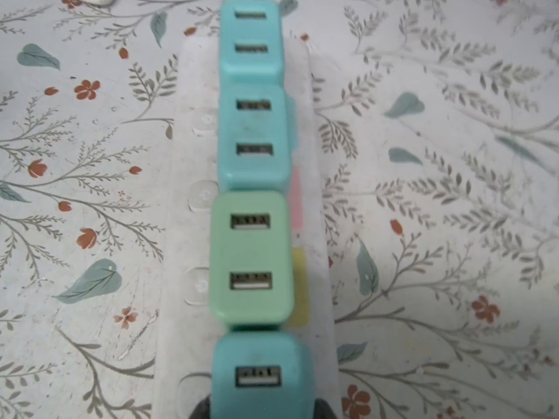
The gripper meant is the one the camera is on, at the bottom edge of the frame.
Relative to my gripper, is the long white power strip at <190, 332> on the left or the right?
Confirmed: left.

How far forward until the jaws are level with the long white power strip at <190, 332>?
Around 1.4 inches forward.

